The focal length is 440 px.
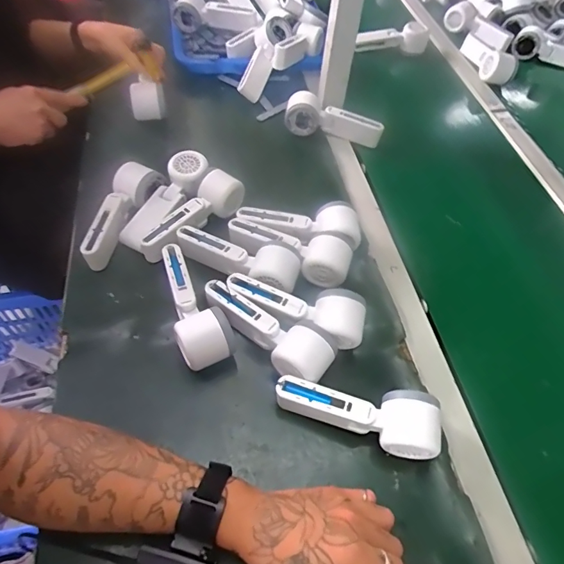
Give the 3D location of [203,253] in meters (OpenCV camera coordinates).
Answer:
(-0.102, -0.037, 0.570)

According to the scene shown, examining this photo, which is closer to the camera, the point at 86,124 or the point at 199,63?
the point at 86,124

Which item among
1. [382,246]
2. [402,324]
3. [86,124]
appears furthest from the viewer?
[86,124]

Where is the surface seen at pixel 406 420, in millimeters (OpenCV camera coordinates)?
(121, 135, 429)

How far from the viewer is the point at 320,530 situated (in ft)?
1.172

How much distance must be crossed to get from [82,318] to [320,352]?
0.945ft

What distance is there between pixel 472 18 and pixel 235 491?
1.127 m

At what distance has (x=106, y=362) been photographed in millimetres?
488

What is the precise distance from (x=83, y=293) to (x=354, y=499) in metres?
0.391

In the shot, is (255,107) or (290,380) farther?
(255,107)

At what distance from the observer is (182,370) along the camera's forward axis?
0.492m

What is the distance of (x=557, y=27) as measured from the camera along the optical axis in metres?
1.038

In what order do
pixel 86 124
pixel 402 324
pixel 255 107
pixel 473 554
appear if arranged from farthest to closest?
pixel 255 107 > pixel 86 124 > pixel 402 324 > pixel 473 554

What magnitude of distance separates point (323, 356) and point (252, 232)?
0.206 metres

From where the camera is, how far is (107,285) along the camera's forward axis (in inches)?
22.23

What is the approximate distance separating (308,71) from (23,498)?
0.841 m

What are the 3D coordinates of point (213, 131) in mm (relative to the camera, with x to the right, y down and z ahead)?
(-124, -270, 788)

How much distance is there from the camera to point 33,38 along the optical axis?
2.557ft

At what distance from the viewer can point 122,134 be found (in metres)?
0.739

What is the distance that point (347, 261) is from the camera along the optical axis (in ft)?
1.861

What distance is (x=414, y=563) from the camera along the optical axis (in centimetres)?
40.4

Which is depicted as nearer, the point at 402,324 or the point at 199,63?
the point at 402,324

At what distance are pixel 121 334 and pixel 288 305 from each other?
0.204 m
